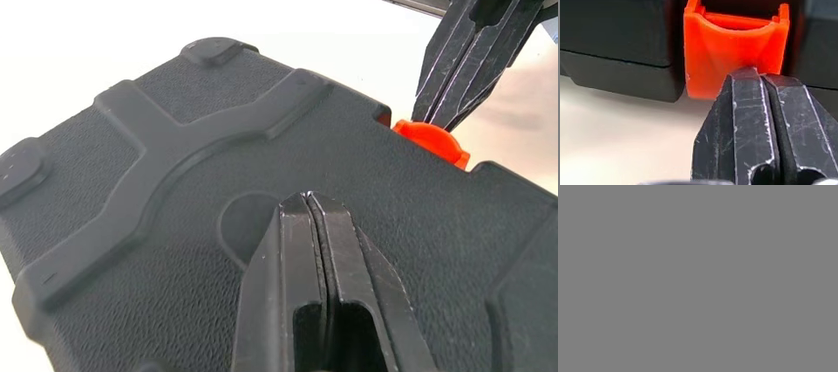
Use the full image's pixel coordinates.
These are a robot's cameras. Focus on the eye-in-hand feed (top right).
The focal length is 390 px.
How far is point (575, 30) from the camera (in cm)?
11.2
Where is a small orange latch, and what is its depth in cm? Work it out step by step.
Position in the image: (735, 41)
Endpoints: (683, 44), (783, 56)
Size in the image = √((783 − 683)² + (56 − 44)²) = 101 px
Actual size ≈ 2.5 cm
Depth = focal length × actual size ÷ size in the image = 390 × 2.5 ÷ 101 = 9.7 cm
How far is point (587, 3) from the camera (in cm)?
10.3
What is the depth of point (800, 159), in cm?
6.2
